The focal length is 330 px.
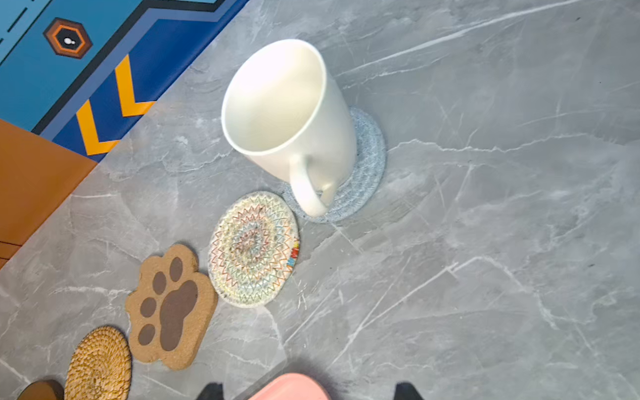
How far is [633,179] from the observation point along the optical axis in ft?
0.714

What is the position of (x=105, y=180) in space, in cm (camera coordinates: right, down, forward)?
(-30.8, -2.5, 47.3)

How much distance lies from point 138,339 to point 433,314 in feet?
0.985

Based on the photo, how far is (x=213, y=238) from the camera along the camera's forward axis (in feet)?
1.133

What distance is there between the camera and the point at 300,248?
30.5cm

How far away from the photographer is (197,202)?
38.0 centimetres

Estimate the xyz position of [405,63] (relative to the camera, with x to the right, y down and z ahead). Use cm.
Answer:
(7.9, -12.0, 31.7)

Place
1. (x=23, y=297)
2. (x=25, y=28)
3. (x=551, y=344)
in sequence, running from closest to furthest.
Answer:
(x=551, y=344)
(x=25, y=28)
(x=23, y=297)

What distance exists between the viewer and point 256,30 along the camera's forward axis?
426mm

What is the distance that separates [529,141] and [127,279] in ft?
1.415

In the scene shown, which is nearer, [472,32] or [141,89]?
[472,32]

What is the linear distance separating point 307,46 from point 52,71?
1.264 feet

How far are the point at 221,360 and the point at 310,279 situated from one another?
0.112m

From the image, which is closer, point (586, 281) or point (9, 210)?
point (586, 281)

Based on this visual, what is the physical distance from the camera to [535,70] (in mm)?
265

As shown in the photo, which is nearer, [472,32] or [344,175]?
[344,175]

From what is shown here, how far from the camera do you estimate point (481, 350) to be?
0.733 ft

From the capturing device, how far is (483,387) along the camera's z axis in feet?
0.711

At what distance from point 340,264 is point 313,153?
10.4 cm

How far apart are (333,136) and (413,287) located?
4.84 inches

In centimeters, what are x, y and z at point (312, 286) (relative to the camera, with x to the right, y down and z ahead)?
(-0.7, 7.1, 28.9)

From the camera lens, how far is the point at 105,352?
0.364 meters

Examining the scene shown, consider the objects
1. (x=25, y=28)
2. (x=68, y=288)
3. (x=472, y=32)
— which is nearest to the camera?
(x=472, y=32)
